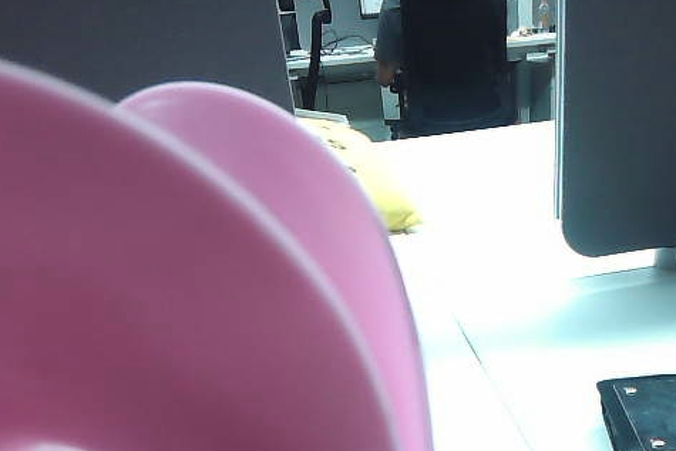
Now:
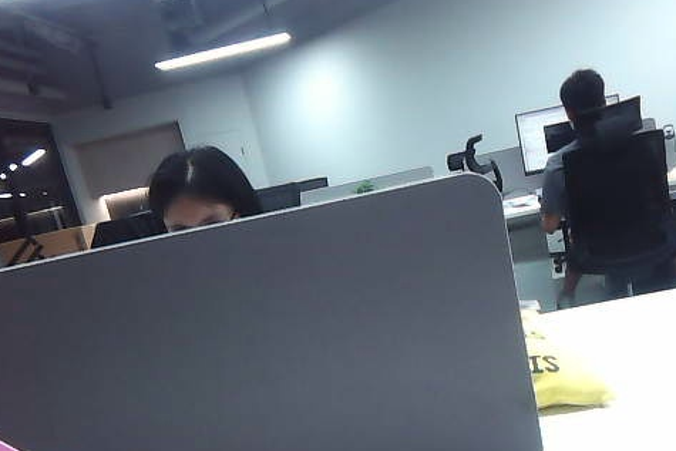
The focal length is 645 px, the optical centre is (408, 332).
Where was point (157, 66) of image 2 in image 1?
out of view
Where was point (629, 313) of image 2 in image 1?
[456, 147]
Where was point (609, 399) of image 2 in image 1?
[415, 222]
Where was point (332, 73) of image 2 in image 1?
out of view
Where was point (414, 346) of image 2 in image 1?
[122, 92]
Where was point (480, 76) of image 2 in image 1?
out of view
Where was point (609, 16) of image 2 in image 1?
out of view
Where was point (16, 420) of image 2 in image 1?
out of view
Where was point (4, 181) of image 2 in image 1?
out of view
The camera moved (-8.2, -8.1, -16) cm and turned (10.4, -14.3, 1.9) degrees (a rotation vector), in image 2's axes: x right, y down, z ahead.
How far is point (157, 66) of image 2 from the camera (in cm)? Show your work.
In image 1: out of view, so can't triangulate
Depth ≈ 477.7 cm
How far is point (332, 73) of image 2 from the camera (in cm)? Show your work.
In image 1: out of view, so can't triangulate
Depth ≈ 439.2 cm
